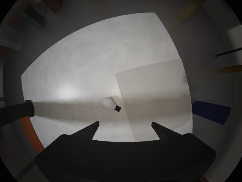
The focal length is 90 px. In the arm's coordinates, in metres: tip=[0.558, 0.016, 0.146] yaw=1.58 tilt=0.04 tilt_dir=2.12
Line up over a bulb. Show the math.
Bulb: at (110, 104)
Going straight down, the gripper lands at: (123, 110)
Error right in the image ≈ -0.037 m
Error up in the image ≈ 0.028 m
Image right, in the arm's axes = (cos(yaw), sin(yaw)) = (cos(1.58), sin(1.58)) = (-0.009, 1.000)
Image up, in the arm's axes = (-sin(yaw), cos(yaw)) = (-1.000, -0.009)
Move = error right × image right + error up × image up = -0.037 × (-0.009, 1.000) + 0.028 × (-1.000, -0.009) = (-0.028, -0.037) m
Target = tip + move = (0.558, 0.016) + (-0.028, -0.037) = (0.530, -0.021) m
Length of the move = √((-0.028)² + (-0.037)²) = 0.046 m
Lined up to begin with (within 0.02 m)? 0.046 ≥ 0.02, so no
